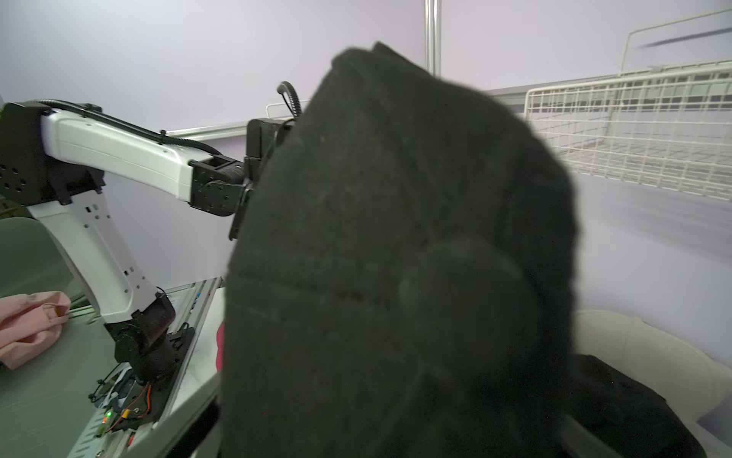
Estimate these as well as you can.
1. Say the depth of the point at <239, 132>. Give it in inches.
Approximately 26.1 in
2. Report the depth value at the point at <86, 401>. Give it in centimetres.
Approximately 47.0 cm
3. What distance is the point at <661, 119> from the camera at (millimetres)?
Approximately 314 mm
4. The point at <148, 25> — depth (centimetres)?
Approximately 56.5 cm
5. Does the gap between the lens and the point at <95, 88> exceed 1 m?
No
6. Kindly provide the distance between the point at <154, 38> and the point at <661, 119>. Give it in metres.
Approximately 0.913 m
